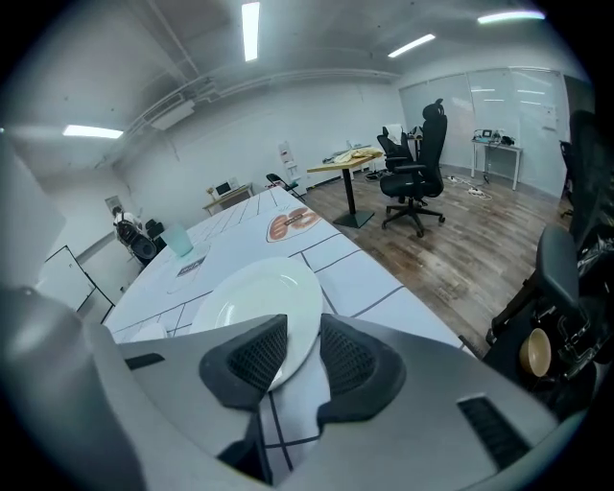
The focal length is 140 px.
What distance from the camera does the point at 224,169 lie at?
9.631 feet

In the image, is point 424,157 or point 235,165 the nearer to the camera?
point 424,157

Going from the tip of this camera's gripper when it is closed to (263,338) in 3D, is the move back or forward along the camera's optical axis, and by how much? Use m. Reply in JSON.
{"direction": "back", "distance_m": 0.028}

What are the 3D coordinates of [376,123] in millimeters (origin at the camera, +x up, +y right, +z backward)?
(3387, 2037, -3183)

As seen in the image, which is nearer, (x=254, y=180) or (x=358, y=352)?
(x=358, y=352)

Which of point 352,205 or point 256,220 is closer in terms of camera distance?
point 256,220

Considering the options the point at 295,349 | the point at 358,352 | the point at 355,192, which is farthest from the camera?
the point at 355,192

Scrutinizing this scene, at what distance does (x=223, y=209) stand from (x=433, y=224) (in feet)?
12.881

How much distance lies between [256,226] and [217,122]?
3.889 meters

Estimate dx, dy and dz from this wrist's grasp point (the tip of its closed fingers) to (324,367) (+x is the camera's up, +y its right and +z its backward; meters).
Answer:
(-0.034, 0.021, 0.025)

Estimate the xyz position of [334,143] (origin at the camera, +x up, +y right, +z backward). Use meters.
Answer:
(2.539, 0.758, -3.260)

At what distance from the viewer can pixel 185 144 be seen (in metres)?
2.435

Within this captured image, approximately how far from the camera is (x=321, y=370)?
81 millimetres

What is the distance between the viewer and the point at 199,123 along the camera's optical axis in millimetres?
2323

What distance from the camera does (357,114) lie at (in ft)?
9.842

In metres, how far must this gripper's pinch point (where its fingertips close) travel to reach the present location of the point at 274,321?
0.019

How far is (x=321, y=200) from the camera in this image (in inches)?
110.18

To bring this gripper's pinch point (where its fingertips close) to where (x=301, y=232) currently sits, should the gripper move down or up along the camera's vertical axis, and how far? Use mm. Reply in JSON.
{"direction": "up", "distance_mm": 71}

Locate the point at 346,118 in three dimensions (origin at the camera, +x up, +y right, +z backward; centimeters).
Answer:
(322.2, 109.2, -301.4)

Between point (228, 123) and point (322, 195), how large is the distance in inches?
108.75

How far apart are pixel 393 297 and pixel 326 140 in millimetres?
4069

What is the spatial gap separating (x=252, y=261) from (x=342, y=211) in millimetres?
2060

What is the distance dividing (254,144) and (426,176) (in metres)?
3.372

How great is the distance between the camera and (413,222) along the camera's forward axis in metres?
1.371

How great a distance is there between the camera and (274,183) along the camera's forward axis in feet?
9.546

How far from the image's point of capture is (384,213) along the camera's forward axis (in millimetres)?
1717

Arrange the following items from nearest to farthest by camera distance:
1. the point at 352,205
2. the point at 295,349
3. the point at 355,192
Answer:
the point at 295,349, the point at 352,205, the point at 355,192
